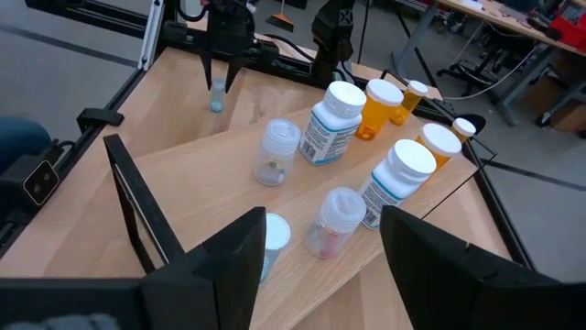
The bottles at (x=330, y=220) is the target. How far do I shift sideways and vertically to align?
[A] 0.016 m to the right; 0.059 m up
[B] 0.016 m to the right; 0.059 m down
B
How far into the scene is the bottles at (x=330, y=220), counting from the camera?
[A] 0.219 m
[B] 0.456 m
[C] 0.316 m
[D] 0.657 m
A
